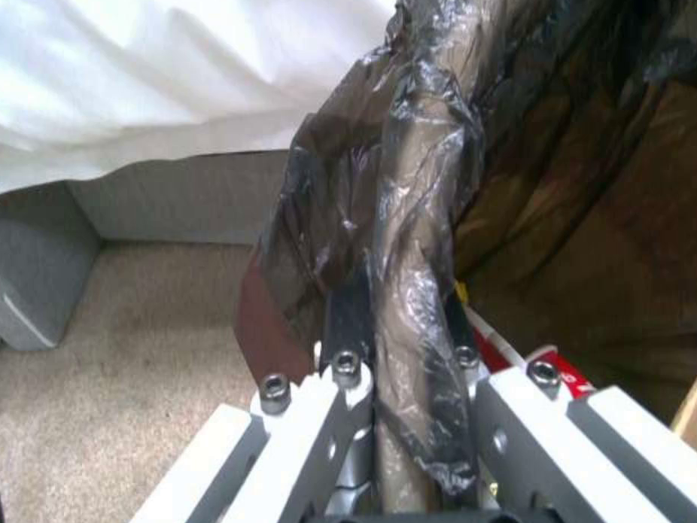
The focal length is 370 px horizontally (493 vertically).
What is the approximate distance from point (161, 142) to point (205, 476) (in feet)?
0.960

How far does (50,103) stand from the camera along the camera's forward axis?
0.856ft

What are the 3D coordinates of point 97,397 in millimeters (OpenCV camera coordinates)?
(-326, 133, 475)

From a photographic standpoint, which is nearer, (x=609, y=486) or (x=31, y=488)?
(x=609, y=486)

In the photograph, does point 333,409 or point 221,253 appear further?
point 221,253

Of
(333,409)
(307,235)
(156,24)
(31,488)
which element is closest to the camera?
(333,409)

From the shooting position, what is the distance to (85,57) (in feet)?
0.797

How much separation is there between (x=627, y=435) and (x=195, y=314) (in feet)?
1.770

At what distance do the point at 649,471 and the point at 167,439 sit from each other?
50.0 centimetres

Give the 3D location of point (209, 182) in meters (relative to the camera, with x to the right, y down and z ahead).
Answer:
(-0.193, -0.082, 0.511)

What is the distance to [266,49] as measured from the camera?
238 millimetres

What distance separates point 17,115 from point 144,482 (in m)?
0.326

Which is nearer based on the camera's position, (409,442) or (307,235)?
(409,442)

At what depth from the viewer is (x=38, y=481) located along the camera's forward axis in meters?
0.431

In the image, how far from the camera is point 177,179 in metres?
0.506

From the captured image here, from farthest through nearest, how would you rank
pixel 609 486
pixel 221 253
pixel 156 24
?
1. pixel 221 253
2. pixel 156 24
3. pixel 609 486

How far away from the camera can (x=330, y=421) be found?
8.3 centimetres

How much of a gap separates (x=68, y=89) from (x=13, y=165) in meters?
0.110

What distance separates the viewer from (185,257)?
580 mm

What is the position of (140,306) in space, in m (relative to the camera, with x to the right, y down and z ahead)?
(-0.304, 0.050, 0.537)

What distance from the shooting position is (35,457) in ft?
1.451

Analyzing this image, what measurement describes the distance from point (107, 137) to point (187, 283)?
0.967 feet

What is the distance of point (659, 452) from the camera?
2.69 inches
